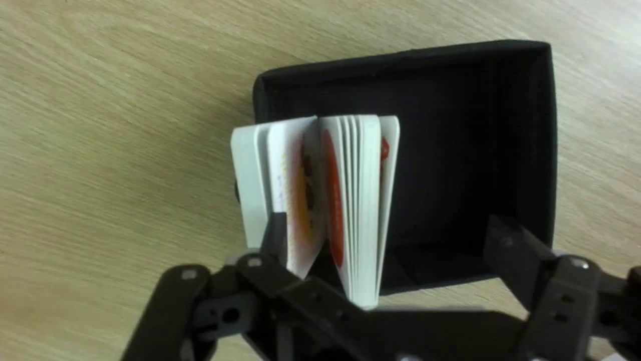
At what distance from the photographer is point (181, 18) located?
0.246 m

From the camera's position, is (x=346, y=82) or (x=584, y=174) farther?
(x=584, y=174)

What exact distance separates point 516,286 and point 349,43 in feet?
0.617

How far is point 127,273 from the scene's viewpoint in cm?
27.9

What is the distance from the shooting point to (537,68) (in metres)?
0.216

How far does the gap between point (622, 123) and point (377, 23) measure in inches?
7.97

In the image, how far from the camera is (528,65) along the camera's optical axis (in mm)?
220

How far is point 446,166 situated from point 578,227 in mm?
124

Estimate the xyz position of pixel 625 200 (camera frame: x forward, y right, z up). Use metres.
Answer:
(0.292, 0.242, -0.014)

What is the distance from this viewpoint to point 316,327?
3.25 inches

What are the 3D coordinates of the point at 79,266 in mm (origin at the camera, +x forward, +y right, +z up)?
(276, -181, -63)

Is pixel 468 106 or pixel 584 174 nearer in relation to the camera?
pixel 468 106

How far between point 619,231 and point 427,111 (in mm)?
191

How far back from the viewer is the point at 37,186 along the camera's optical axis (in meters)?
0.262

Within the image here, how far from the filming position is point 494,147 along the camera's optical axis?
26.8 centimetres

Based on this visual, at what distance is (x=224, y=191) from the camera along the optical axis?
0.271 meters

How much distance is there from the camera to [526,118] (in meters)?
0.229

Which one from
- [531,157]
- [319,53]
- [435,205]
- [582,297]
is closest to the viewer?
[582,297]

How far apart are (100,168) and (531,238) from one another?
268mm

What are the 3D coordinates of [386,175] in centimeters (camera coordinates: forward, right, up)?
(17.2, 3.1, 0.3)

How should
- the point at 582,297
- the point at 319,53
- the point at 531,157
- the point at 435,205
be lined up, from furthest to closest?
the point at 435,205 > the point at 319,53 > the point at 531,157 > the point at 582,297

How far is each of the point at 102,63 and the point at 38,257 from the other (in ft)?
0.494
